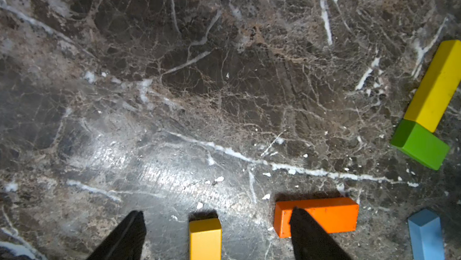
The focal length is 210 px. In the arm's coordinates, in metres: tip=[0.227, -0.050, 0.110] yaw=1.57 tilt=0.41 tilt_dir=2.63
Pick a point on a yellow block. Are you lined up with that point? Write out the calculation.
Yellow block: at (451, 59)
Where the gripper would land: (192, 147)
Offset right in the image ≈ 0.271 m
Offset up in the image ≈ 0.075 m
Image right, in the arm's axes = (cos(yaw), sin(yaw)) = (cos(1.57), sin(1.57)) = (0.001, 1.000)
Image up, in the arm's axes = (-sin(yaw), cos(yaw)) = (-1.000, 0.001)
Move = offset right × image right + offset up × image up = 0.271 × (0.001, 1.000) + 0.075 × (-1.000, 0.001) = (-0.075, 0.271) m
Goal = tip + move = (0.227, -0.050) + (-0.075, 0.271) = (0.152, 0.221) m
Length of the move = √((-0.075)² + 0.271²) = 0.281 m
Lined up (within 0.02 m)? 0.281 ≥ 0.02, so no
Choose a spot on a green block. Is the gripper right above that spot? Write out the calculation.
Green block: at (417, 142)
Where the gripper would land: (192, 147)
Offset right in the image ≈ 0.238 m
Offset up in the image ≈ -0.007 m (as if seen from straight overhead; perspective puts the point's pixel above the landing spot)
Image right, in the arm's axes = (cos(yaw), sin(yaw)) = (cos(1.57), sin(1.57)) = (0.001, 1.000)
Image up, in the arm's axes = (-sin(yaw), cos(yaw)) = (-1.000, 0.001)
Move = offset right × image right + offset up × image up = 0.238 × (0.001, 1.000) + (-0.007) × (-1.000, 0.001) = (0.007, 0.238) m
Goal = tip + move = (0.227, -0.050) + (0.007, 0.238) = (0.234, 0.188) m
Length of the move = √(0.007² + 0.238²) = 0.238 m
Lined up (within 0.02 m)? 0.238 ≥ 0.02, so no
